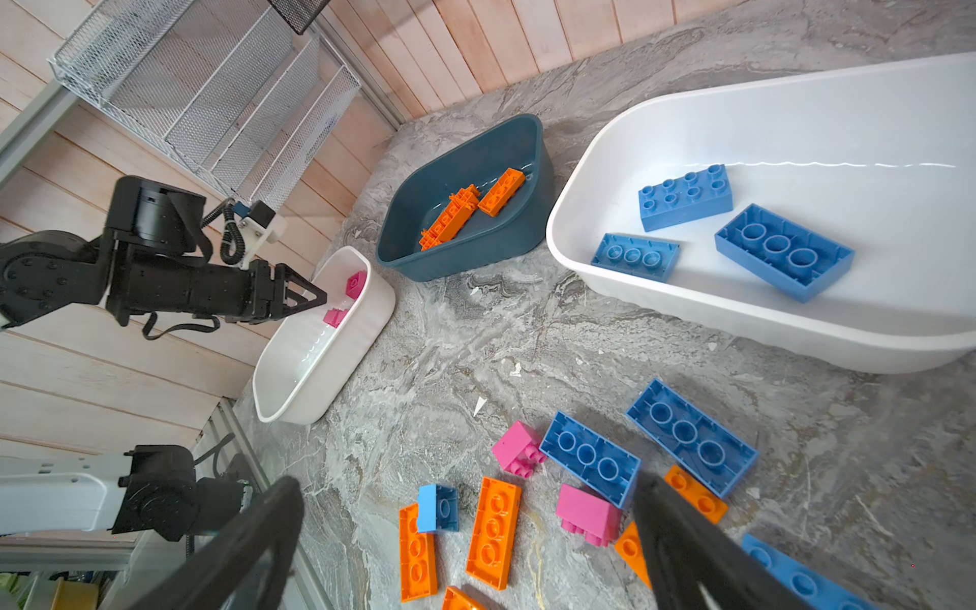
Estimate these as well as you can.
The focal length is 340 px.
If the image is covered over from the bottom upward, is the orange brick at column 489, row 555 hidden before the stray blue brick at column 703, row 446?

Yes.

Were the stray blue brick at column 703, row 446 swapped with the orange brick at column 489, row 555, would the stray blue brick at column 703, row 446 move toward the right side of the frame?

No.

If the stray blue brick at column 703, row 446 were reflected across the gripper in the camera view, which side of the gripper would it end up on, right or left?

Left.

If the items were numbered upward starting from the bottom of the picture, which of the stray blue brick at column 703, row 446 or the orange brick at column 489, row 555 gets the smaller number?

The orange brick.

